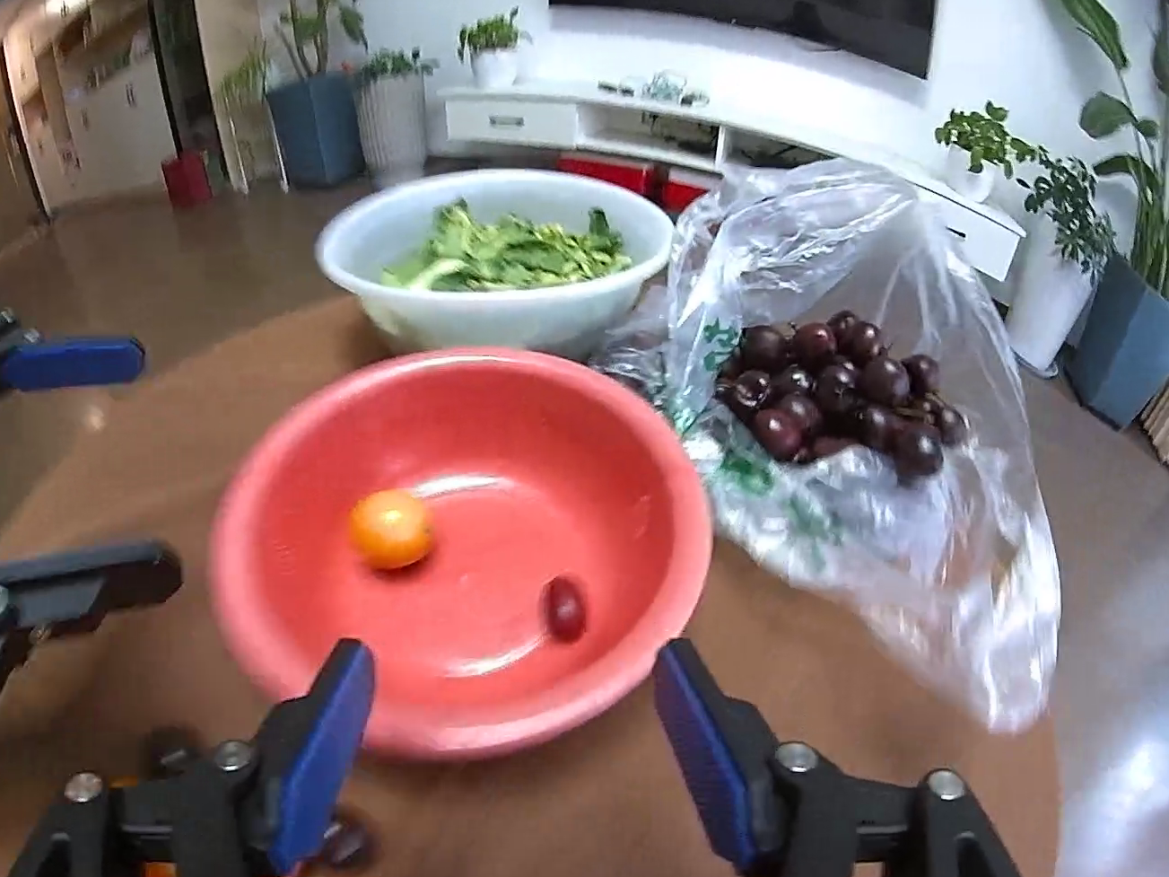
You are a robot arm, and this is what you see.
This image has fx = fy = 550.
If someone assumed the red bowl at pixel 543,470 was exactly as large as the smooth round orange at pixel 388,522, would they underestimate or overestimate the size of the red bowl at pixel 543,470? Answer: Underestimate.
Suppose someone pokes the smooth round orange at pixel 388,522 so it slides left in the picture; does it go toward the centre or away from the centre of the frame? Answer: Away from the centre.
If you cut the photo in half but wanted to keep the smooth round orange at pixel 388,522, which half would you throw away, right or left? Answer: Right.
